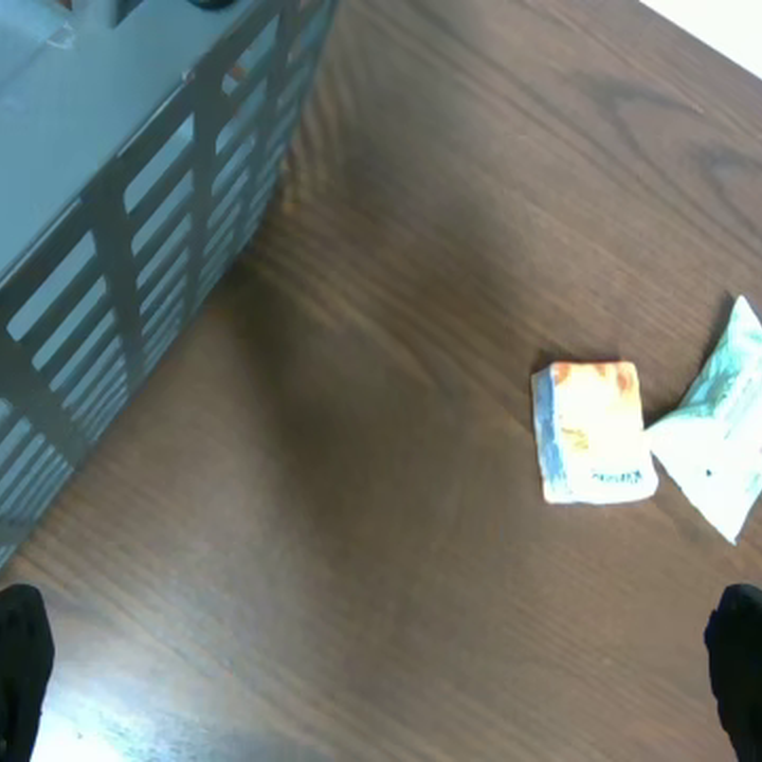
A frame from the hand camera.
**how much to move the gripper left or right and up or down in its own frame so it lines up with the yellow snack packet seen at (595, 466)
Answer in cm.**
To line the gripper up with the yellow snack packet seen at (595, 466) in its own frame, it should move 11.7 cm to the right and 12.7 cm down.

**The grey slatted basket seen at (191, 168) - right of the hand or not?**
no

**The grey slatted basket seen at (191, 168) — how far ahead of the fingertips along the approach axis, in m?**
Around 0.115 m forward.

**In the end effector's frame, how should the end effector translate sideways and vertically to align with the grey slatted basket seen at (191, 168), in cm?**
You'd move 4.7 cm to the left and 4.4 cm up.

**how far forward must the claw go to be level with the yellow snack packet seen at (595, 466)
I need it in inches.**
Approx. 9.3 in.

